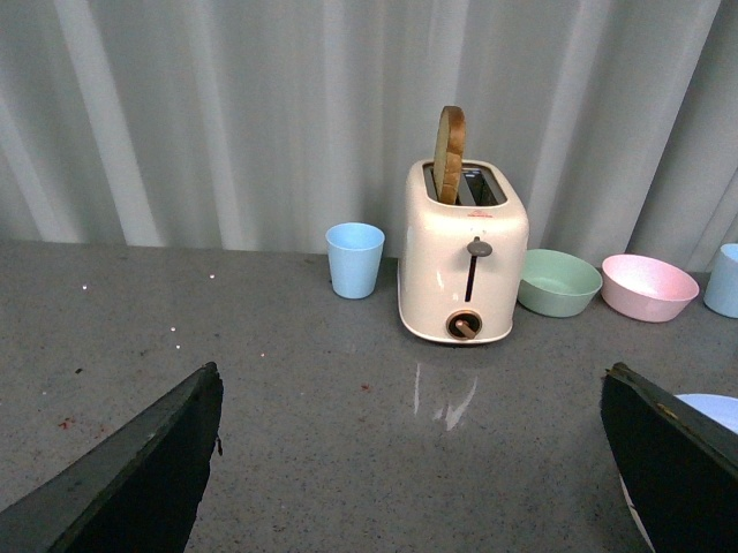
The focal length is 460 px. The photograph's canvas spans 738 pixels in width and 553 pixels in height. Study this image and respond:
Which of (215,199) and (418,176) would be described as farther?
(215,199)

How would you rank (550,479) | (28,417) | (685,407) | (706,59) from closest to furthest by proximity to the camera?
(685,407), (550,479), (28,417), (706,59)

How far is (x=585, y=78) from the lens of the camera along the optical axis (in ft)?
1.93

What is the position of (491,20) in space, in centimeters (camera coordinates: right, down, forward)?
(15.4, -32.9, 57.1)

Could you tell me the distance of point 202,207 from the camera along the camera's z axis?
0.73m

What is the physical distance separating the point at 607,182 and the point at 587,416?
0.35 m

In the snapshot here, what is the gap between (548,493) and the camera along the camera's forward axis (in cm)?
38.9

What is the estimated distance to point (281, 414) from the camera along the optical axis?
1.487 feet

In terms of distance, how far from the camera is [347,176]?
671mm

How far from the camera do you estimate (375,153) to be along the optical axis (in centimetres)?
67.7

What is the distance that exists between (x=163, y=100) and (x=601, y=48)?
0.59m

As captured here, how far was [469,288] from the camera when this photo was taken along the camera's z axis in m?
0.49

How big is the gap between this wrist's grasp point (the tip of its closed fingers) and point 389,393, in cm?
39.4

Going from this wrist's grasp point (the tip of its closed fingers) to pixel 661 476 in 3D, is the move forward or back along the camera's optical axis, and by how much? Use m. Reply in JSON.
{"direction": "back", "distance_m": 0.020}

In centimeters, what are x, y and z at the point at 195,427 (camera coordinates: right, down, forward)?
(-3.2, 2.7, 8.5)

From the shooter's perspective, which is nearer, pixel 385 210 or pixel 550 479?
pixel 550 479

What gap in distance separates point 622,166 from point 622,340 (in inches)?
9.48

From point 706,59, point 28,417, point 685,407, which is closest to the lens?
point 685,407

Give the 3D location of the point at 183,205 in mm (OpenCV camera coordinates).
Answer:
(-294, -124, 731)

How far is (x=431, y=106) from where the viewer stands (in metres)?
0.62

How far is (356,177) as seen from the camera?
0.68m

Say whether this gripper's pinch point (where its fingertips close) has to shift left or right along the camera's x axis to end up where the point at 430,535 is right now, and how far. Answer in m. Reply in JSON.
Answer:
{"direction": "right", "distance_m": 0.039}

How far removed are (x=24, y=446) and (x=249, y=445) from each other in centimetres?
20.0

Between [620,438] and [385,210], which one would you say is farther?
[385,210]

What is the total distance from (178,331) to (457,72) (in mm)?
480

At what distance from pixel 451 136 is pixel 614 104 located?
0.888 feet

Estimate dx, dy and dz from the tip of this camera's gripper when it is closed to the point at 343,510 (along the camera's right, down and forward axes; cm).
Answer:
(-2.9, 16.2, 26.6)
